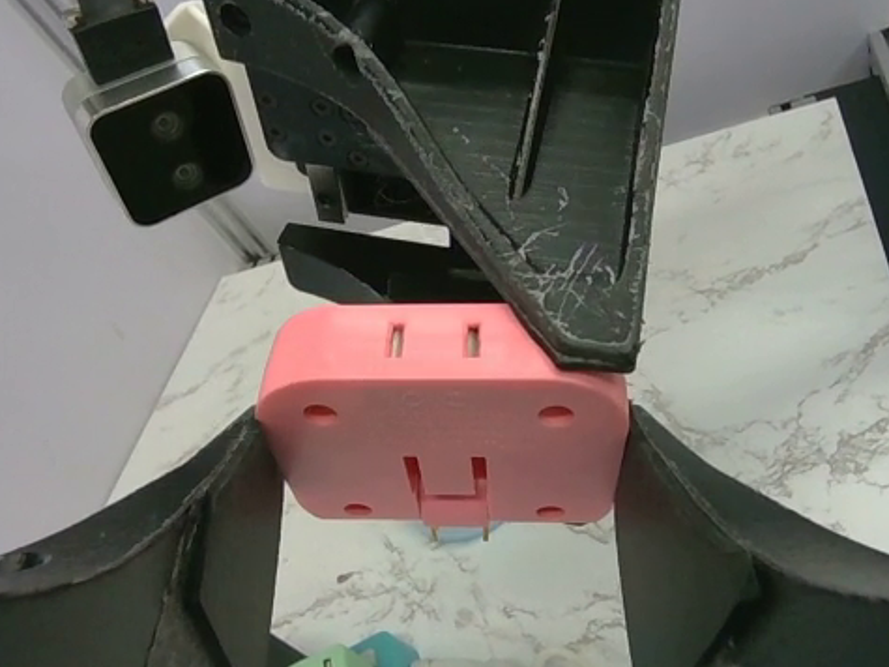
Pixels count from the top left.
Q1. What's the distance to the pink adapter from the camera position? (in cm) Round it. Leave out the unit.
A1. 12

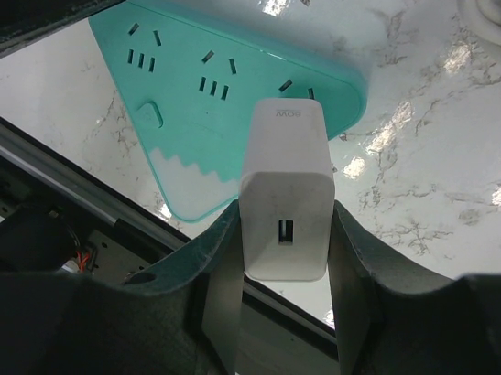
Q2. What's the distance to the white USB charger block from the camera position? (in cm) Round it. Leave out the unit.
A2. 12

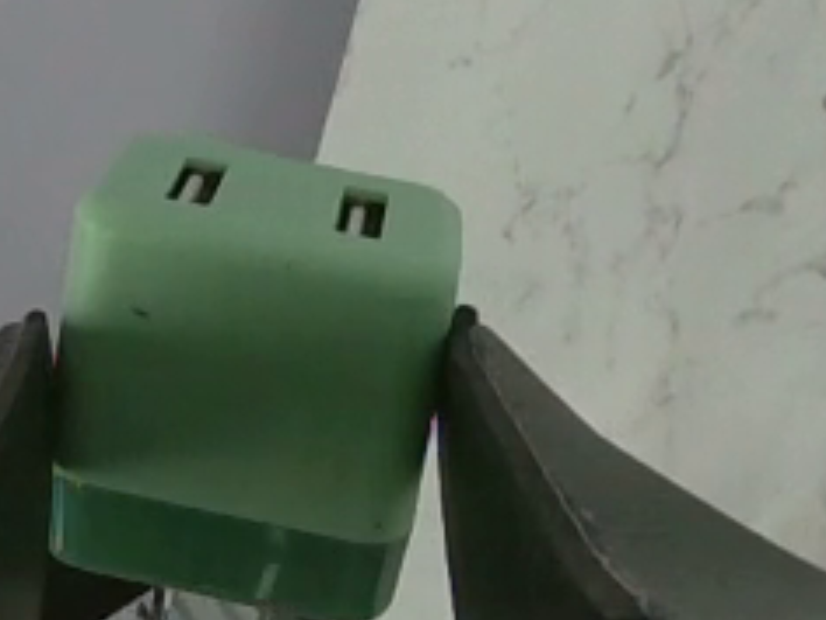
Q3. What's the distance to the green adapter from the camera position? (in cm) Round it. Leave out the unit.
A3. 14

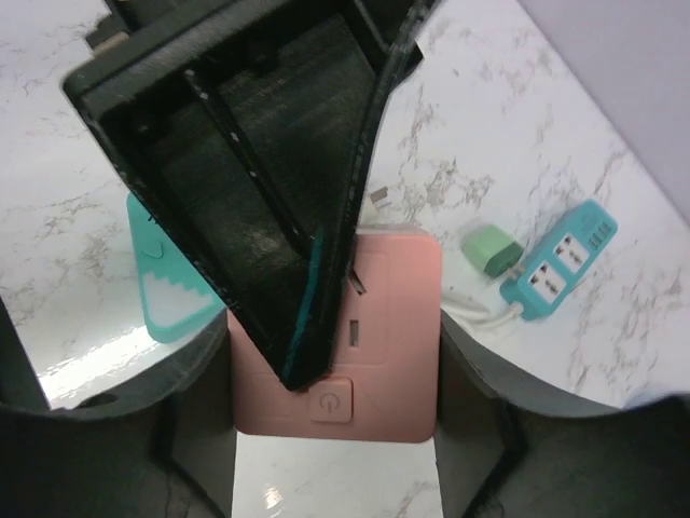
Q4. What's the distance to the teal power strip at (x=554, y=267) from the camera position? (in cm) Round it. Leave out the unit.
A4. 43

